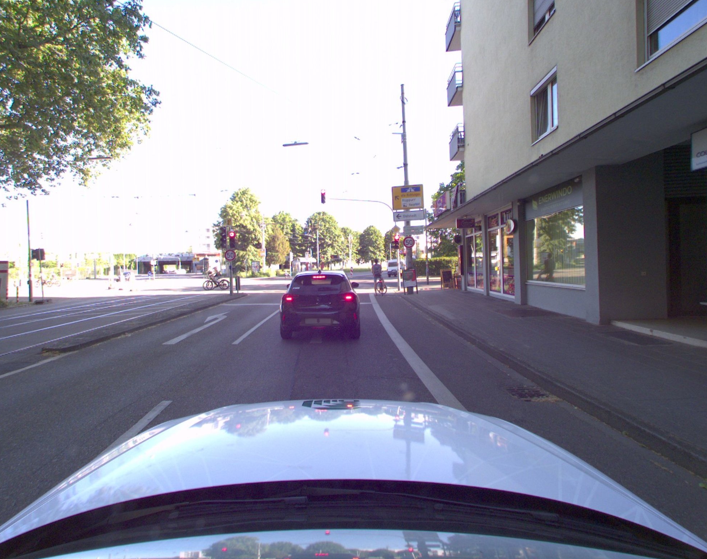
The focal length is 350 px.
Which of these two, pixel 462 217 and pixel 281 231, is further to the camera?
pixel 281 231

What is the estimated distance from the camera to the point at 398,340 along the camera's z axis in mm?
7293

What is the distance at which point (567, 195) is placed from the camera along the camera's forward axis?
8663 millimetres

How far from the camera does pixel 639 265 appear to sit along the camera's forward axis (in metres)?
7.46

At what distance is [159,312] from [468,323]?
9101 millimetres

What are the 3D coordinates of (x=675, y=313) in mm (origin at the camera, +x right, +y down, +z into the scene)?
(6470, 665, 7683)

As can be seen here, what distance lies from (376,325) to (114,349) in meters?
5.73

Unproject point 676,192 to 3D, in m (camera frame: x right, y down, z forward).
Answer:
(6.48, -1.76, 7.58)

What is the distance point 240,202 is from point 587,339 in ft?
183

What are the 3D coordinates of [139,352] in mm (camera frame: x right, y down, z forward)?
(-3980, 1327, 6194)

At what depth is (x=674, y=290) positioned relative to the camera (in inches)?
303

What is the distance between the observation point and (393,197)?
17.7 metres

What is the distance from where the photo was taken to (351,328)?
730 centimetres

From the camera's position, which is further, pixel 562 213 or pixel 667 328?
pixel 562 213

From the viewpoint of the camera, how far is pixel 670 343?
5.85m

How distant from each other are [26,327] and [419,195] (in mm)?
15892

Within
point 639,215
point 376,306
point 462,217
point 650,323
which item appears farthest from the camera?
point 462,217

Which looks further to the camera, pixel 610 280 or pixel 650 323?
pixel 610 280

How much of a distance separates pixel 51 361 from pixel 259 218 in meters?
56.2

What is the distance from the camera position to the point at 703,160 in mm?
5157

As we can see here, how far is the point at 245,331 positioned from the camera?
821 centimetres

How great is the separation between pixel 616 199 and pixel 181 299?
1679cm

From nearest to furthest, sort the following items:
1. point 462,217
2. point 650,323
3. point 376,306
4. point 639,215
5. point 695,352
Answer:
1. point 695,352
2. point 650,323
3. point 639,215
4. point 376,306
5. point 462,217
